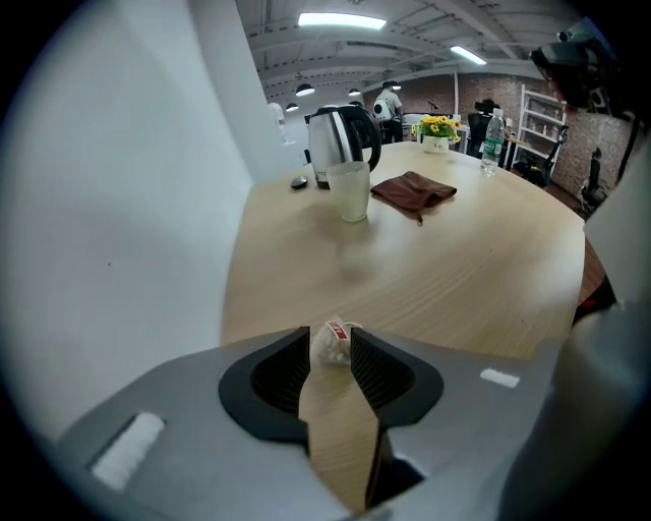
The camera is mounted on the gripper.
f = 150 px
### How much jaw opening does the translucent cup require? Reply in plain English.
The true width of the translucent cup is 68 mm.

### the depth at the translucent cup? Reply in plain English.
The distance between the camera and the translucent cup comes out to 254 mm.

